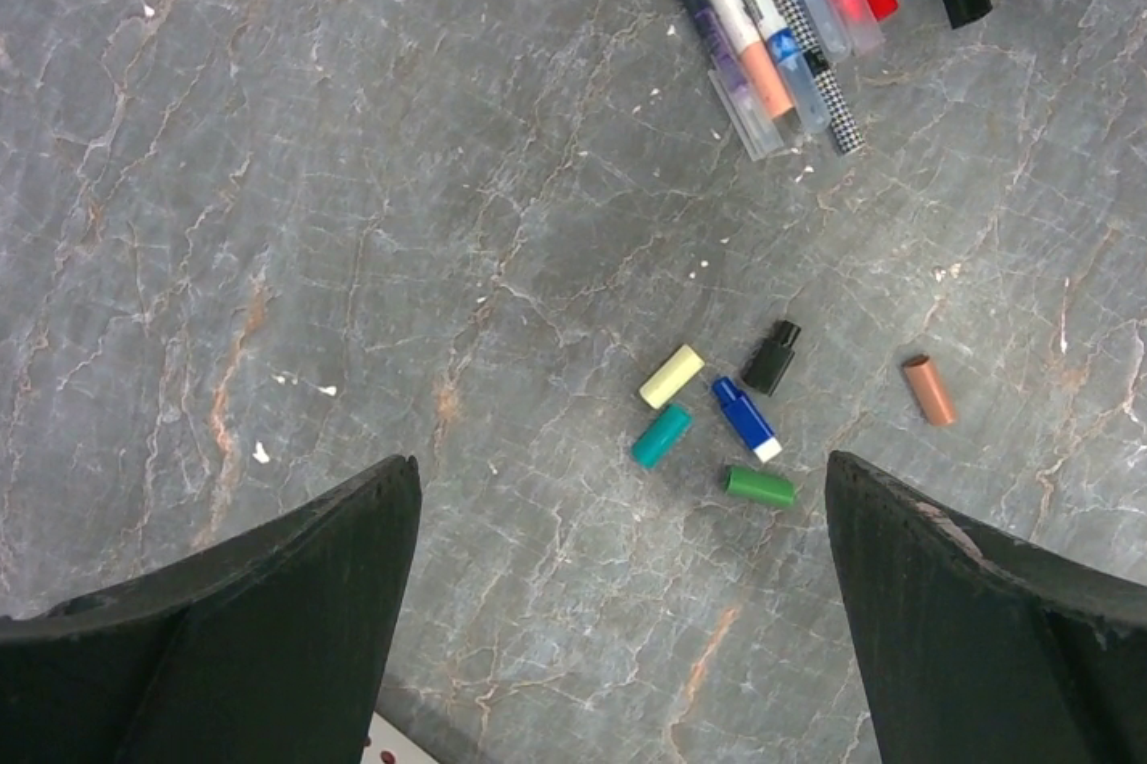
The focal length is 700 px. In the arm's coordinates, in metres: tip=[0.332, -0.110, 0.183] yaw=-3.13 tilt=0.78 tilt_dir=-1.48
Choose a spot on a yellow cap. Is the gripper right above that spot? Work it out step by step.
Yellow cap: at (681, 365)
Going straight down, the gripper lands at: (652, 383)
Gap right in the image ≈ 0.013 m
Gap up in the image ≈ 0.008 m
Image right, in the arm's axes = (cos(yaw), sin(yaw)) = (cos(-3.13), sin(-3.13)) = (-1.000, -0.012)
Image up, in the arm's axes = (-sin(yaw), cos(yaw)) = (0.012, -1.000)
Move = gap right · image right + gap up · image up = 0.013 · (-1.000, -0.012) + 0.008 · (0.012, -1.000) = (-0.013, -0.008) m
New position = tip + move = (0.332, -0.110) + (-0.013, -0.008) = (0.319, -0.118) m
Length of the move = √((-0.013)² + (-0.008)²) = 0.015 m
Lined up (within 0.02 m)? 0.015 < 0.02, so yes
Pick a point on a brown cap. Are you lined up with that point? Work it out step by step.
Brown cap: at (922, 377)
Going straight down, the gripper lands at: (652, 383)
Gap right in the image ≈ 0.118 m
Gap up in the image ≈ 0.004 m
Image right, in the arm's axes = (cos(yaw), sin(yaw)) = (cos(-3.13), sin(-3.13)) = (-1.000, -0.012)
Image up, in the arm's axes = (-sin(yaw), cos(yaw)) = (0.012, -1.000)
Move = gap right · image right + gap up · image up = 0.118 · (-1.000, -0.012) + 0.004 · (0.012, -1.000) = (-0.118, -0.005) m
New position = tip + move = (0.332, -0.110) + (-0.118, -0.005) = (0.214, -0.115) m
Length of the move = √((-0.118)² + (-0.005)²) = 0.118 m
Lined up (within 0.02 m)? 0.118 ≥ 0.02, so no
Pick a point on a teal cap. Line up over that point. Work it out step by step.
Teal cap: at (671, 422)
Going straight down, the gripper lands at: (652, 383)
Gap right in the image ≈ 0.009 m
Gap up in the image ≈ -0.017 m
Image right, in the arm's axes = (cos(yaw), sin(yaw)) = (cos(-3.13), sin(-3.13)) = (-1.000, -0.012)
Image up, in the arm's axes = (-sin(yaw), cos(yaw)) = (0.012, -1.000)
Move = gap right · image right + gap up · image up = 0.009 · (-1.000, -0.012) + (-0.017) · (0.012, -1.000) = (-0.009, 0.017) m
New position = tip + move = (0.332, -0.110) + (-0.009, 0.017) = (0.323, -0.093) m
Length of the move = √((-0.009)² + 0.017²) = 0.019 m
Lined up to begin with (within 0.02 m)? 0.019 < 0.02, so yes
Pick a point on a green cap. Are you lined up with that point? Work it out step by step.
Green cap: at (752, 483)
Going straight down, the gripper lands at: (652, 383)
Gap right in the image ≈ 0.044 m
Gap up in the image ≈ -0.045 m
Image right, in the arm's axes = (cos(yaw), sin(yaw)) = (cos(-3.13), sin(-3.13)) = (-1.000, -0.012)
Image up, in the arm's axes = (-sin(yaw), cos(yaw)) = (0.012, -1.000)
Move = gap right · image right + gap up · image up = 0.044 · (-1.000, -0.012) + (-0.045) · (0.012, -1.000) = (-0.045, 0.044) m
New position = tip + move = (0.332, -0.110) + (-0.045, 0.044) = (0.287, -0.066) m
Length of the move = √((-0.045)² + 0.044²) = 0.063 m
Lined up (within 0.02 m)? 0.063 ≥ 0.02, so no
